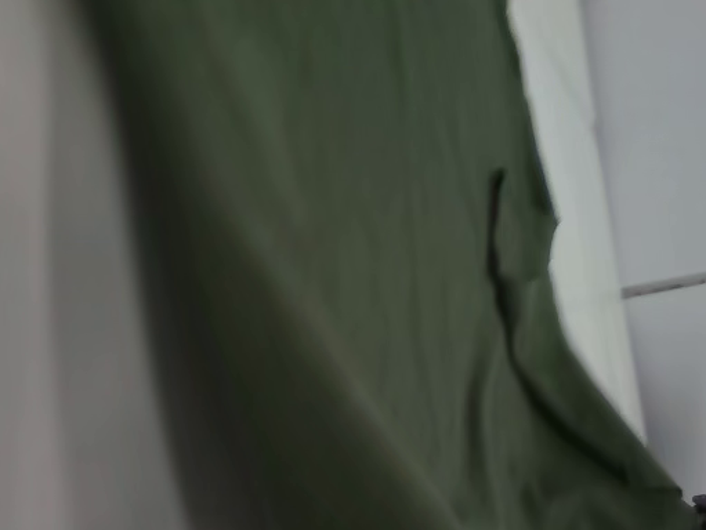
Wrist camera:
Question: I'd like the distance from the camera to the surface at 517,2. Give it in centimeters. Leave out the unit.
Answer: 79.5

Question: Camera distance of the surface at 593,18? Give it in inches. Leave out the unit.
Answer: 43.3

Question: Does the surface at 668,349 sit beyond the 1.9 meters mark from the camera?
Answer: No

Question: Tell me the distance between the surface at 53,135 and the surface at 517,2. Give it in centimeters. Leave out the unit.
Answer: 65.9

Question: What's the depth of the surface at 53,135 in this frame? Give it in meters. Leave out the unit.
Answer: 0.214

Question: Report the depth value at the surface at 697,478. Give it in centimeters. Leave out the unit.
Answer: 90.8

